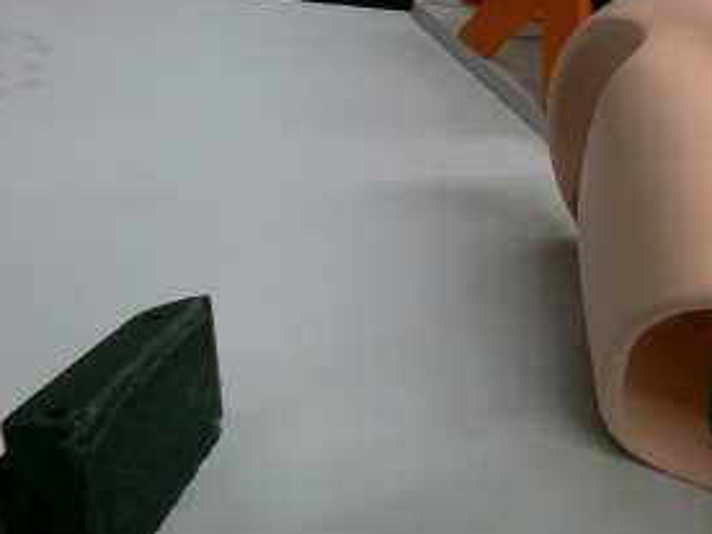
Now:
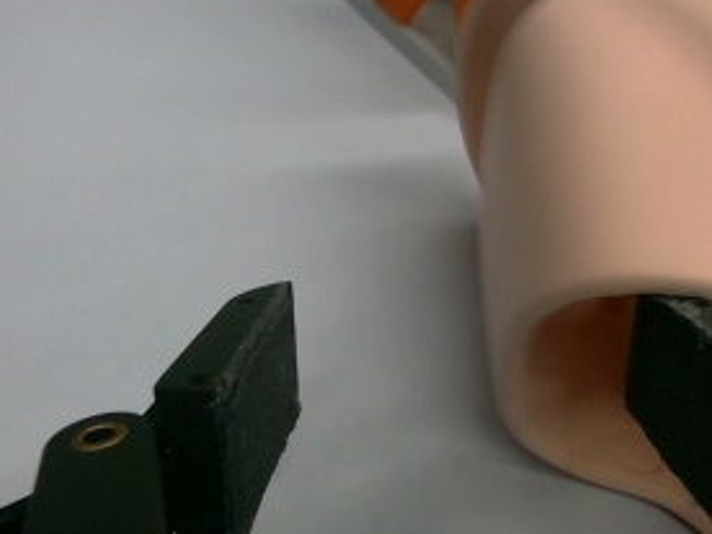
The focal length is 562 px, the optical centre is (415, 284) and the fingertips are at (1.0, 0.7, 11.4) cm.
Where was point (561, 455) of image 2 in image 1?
[652, 455]
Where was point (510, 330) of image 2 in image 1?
[614, 339]
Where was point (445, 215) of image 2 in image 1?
[526, 232]
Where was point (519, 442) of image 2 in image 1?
[619, 443]
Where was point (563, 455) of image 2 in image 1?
[655, 456]
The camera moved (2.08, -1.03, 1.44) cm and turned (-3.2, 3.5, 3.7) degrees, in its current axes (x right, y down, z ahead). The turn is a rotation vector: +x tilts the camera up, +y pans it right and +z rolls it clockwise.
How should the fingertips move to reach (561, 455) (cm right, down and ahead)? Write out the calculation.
In image 1: (652, 455)
Lens distortion: small
Without the rotation = (652, 455) rotated by (3.2, -3.5, -3.7) degrees = (619, 404)
Shift in x = 619 - 561 = 58 px
Pixels from centre = 619 - 415 = 204 px
Depth = (focal length * move right - pixels from centre * move ahead) / shift = (562 * 2.08 - 204 * 1.44) / 58 = (1168.96 - 293.76) / 58 = 875.2 / 58 = 15.1 cm
Right of the camera = (x - centre x) * depth / focal length = (561 - 415) * 15.1 / 562 = 3.9 cm
Down from the camera = (y - centre y) * depth / focal length = (455 - 284) * 15.1 / 562 = 4.6 cm
From the fingertips = (right, down, depth) - fingertips = (3.9, 4.6, 15.1) - (1.0, 0.7, 11.4) = (2.9, 3.9, 3.7) cm
Between the fingers? no
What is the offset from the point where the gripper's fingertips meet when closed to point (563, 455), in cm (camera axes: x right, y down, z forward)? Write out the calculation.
In image 1: (655, 456)
Lens distortion: small
Without the rotation = (655, 456) rotated by (3.2, -3.5, -3.7) degrees = (621, 405)
Shift in x = 621 - 563 = 58 px
Pixels from centre = 621 - 415 = 206 px
Depth = (focal length * move right - pixels from centre * move ahead) / shift = (562 * 2.08 - 206 * 1.44) / 58 = (1168.96 - 296.64) / 58 = 872.32 / 58 = 15.0 cm
Right of the camera = (x - centre x) * depth / focal length = (563 - 415) * 15.0 / 562 = 4.0 cm
Down from the camera = (y - centre y) * depth / focal length = (455 - 284) * 15.0 / 562 = 4.6 cm
From the fingertips = (right, down, depth) - fingertips = (4.0, 4.6, 15.0) - (1.0, 0.7, 11.4) = (3.0, 3.9, 3.6) cm
Between the fingers? no
